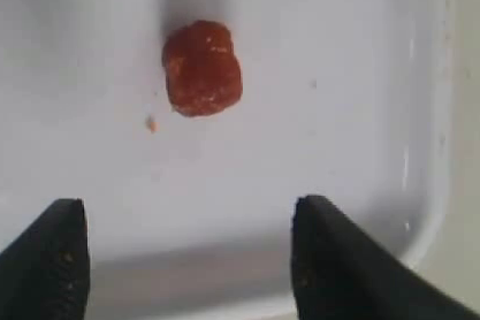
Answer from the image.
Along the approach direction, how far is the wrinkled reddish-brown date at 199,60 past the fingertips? 1.2 in.
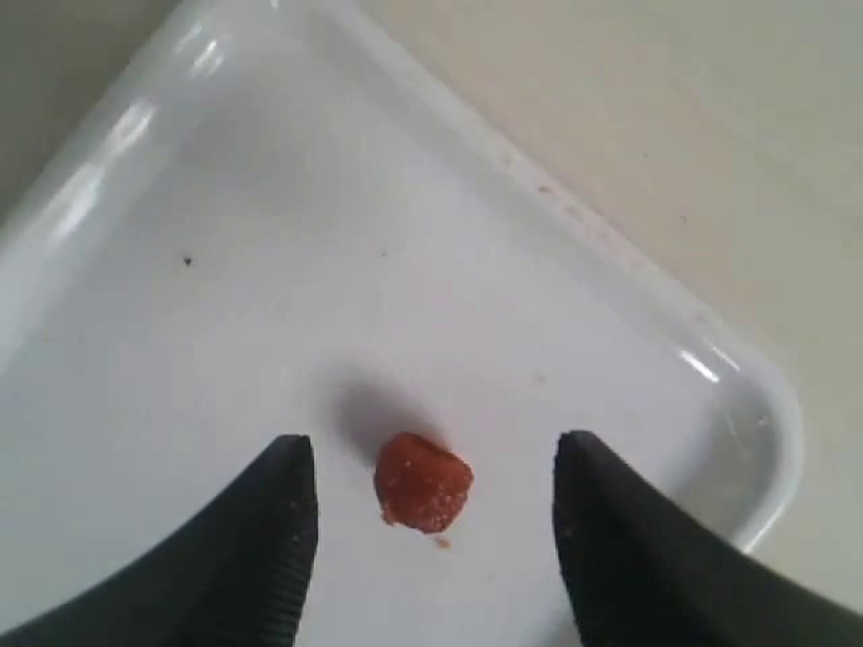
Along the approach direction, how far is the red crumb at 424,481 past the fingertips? 1.3 in.
